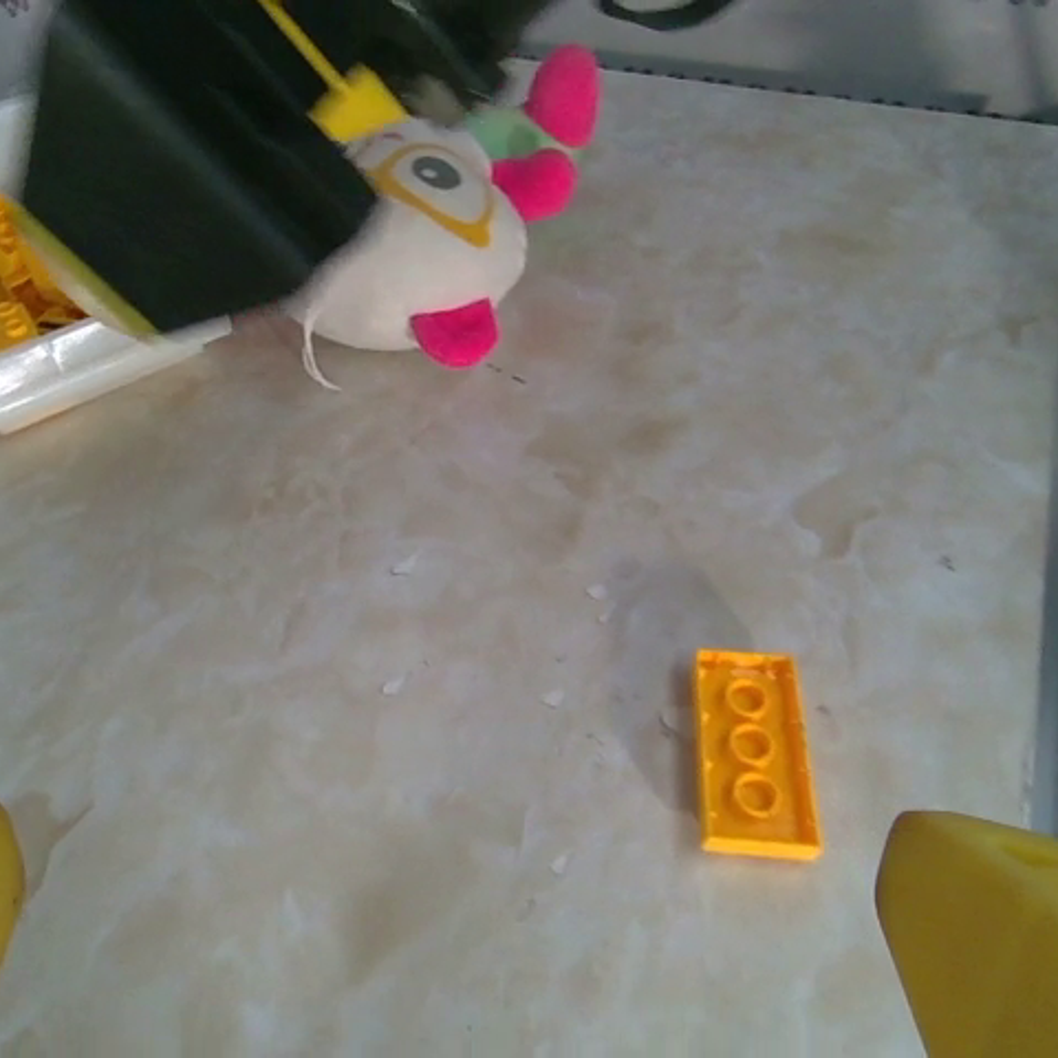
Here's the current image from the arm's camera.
- If a sheet slid horizontally across the camera's lens and covered the soft toy before the orange brick seen at 757,752, which side did it come in from, left or right?
- Left
- If a pointer landed on the orange brick seen at 757,752 when it was meant for the soft toy, which direction would correct it, right or left?
- Left
- Reading the picture as a north-up map, is the orange brick seen at 757,752 further north than the soft toy?
- No
